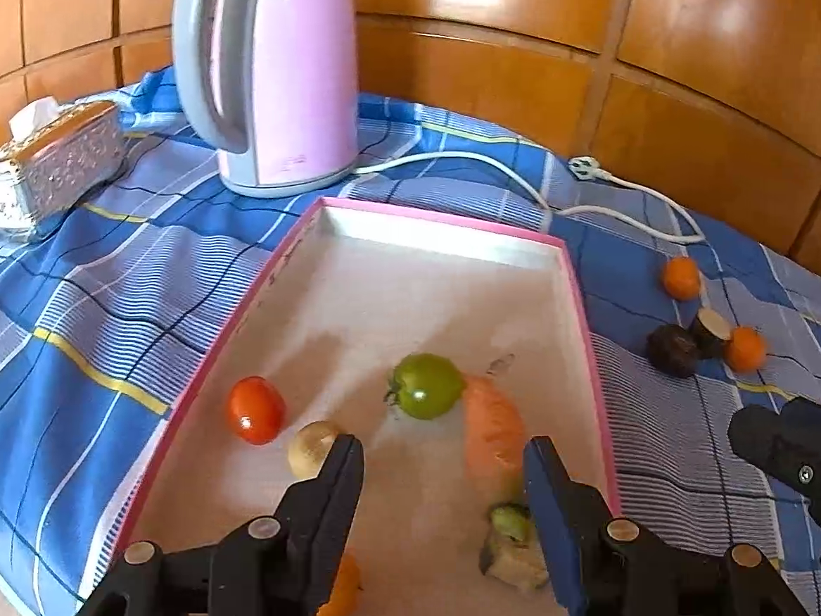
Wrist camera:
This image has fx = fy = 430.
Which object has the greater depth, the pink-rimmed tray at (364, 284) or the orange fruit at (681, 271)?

That would be the orange fruit.

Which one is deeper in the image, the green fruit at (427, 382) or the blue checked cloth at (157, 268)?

The blue checked cloth is the farther one.

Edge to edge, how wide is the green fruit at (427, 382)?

The green fruit at (427, 382): about 3.2 cm.

